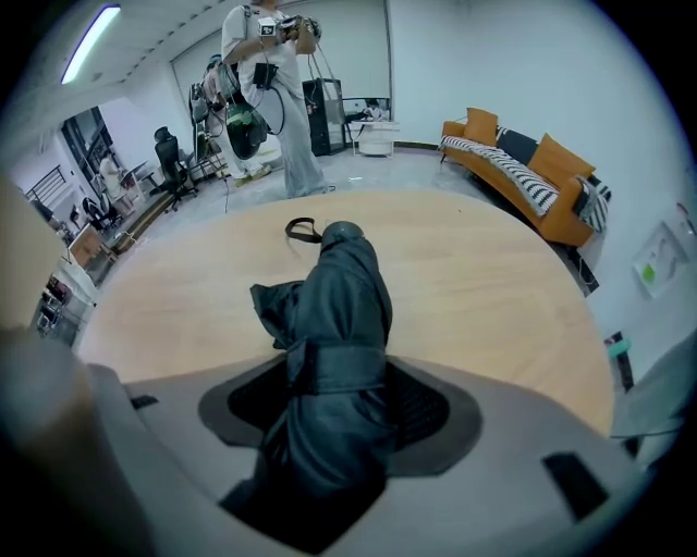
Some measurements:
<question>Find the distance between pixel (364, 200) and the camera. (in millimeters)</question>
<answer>Depth: 225mm.</answer>
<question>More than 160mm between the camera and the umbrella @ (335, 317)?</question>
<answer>no</answer>
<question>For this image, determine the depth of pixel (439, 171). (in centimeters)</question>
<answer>I'd estimate 144cm.</answer>
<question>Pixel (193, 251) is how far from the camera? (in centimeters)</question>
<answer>Around 21cm.</answer>
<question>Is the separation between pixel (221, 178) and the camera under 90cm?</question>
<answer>no</answer>
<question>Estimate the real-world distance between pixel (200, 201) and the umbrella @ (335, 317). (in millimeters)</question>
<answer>It's about 2634mm.</answer>
